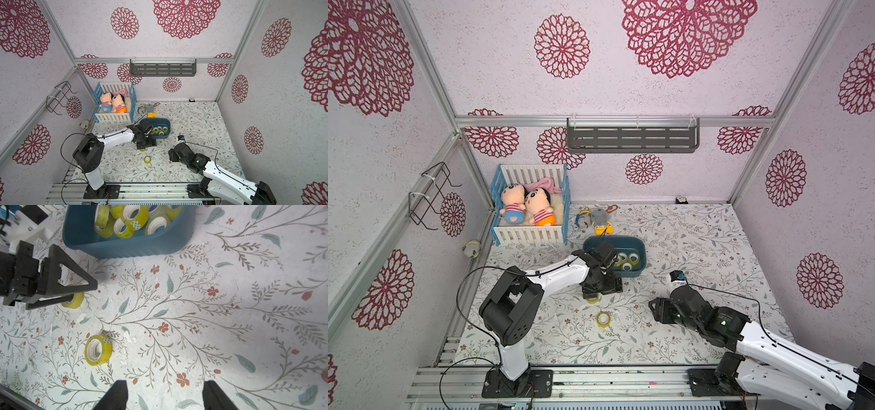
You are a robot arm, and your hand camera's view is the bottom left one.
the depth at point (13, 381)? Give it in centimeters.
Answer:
35.8 centimeters
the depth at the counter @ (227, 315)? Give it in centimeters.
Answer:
19.2 centimeters
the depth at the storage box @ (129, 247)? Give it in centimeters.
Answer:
21.5 centimeters
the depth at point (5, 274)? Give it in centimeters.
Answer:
18.7 centimeters
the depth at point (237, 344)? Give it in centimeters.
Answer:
18.2 centimeters
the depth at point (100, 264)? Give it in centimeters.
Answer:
30.9 centimeters
